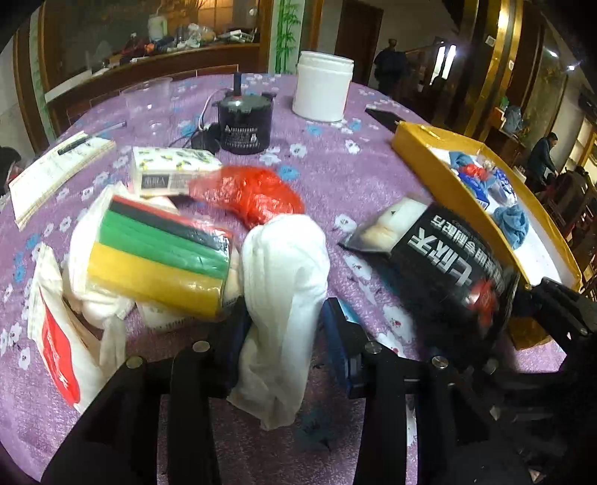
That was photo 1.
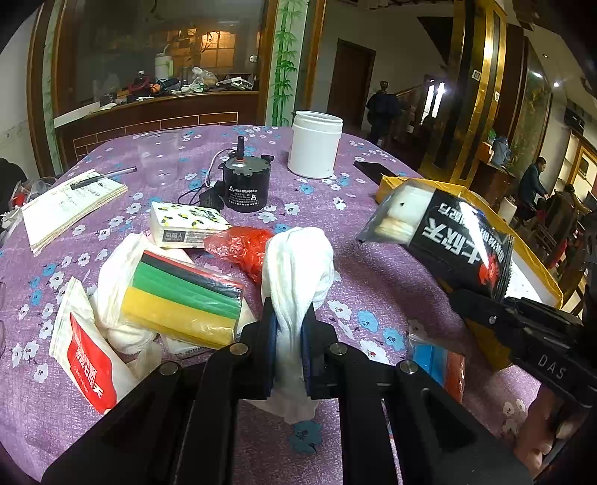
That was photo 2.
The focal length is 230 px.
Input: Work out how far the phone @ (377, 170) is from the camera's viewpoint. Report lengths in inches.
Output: 17.5 inches.
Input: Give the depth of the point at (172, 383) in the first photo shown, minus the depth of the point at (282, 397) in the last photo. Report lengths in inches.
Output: -1.4 inches.
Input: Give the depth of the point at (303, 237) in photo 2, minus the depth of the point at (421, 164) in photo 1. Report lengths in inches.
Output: -4.4 inches.
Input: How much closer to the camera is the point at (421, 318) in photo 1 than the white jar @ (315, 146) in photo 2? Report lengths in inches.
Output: 8.3 inches.
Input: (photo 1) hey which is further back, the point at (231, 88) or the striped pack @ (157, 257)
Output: The point at (231, 88).
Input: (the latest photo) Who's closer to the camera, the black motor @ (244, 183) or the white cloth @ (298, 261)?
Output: The white cloth.
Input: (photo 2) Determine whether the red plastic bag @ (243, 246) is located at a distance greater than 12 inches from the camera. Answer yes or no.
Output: No.
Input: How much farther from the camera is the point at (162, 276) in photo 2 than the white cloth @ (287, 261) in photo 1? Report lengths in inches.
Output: 1.2 inches.
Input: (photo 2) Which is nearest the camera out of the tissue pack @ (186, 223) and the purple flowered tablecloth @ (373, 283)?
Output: The tissue pack.
